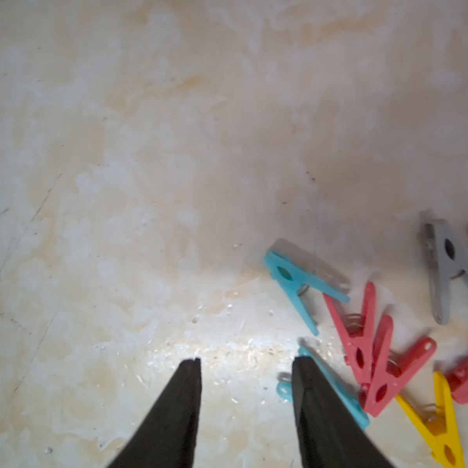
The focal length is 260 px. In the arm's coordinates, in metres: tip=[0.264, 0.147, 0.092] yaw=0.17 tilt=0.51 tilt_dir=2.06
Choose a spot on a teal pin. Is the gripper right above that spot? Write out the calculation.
Teal pin: at (298, 283)
Where the gripper would land: (271, 314)
Gap right in the picture ≈ 0.017 m
Gap up in the picture ≈ 0.022 m
Picture right, in the arm's axes = (cos(yaw), sin(yaw)) = (cos(0.17), sin(0.17)) = (0.986, 0.169)
Picture up, in the arm's axes = (-sin(yaw), cos(yaw)) = (-0.169, 0.986)
Move = gap right * picture right + gap up * picture up = 0.017 * (0.986, 0.169) + 0.022 * (-0.169, 0.986) = (0.013, 0.025) m
New position = tip + move = (0.264, 0.147) + (0.013, 0.025) = (0.277, 0.172) m
Distance to move = sqrt(0.013^2 + 0.025^2) = 0.028 m
Lined up (within 0.02 m)? 0.028 >= 0.02, so no
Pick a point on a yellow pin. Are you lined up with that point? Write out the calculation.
Yellow pin: at (438, 421)
Where the gripper would land: (271, 314)
Gap right in the picture ≈ 0.100 m
Gap up in the picture ≈ -0.054 m
Picture right, in the arm's axes = (cos(yaw), sin(yaw)) = (cos(0.17), sin(0.17)) = (0.986, 0.169)
Picture up, in the arm's axes = (-sin(yaw), cos(yaw)) = (-0.169, 0.986)
Move = gap right * picture right + gap up * picture up = 0.100 * (0.986, 0.169) + (-0.054) * (-0.169, 0.986) = (0.108, -0.036) m
New position = tip + move = (0.264, 0.147) + (0.108, -0.036) = (0.372, 0.111) m
Distance to move = sqrt(0.108^2 + (-0.036)^2) = 0.114 m
Lined up (within 0.02 m)? 0.114 >= 0.02, so no
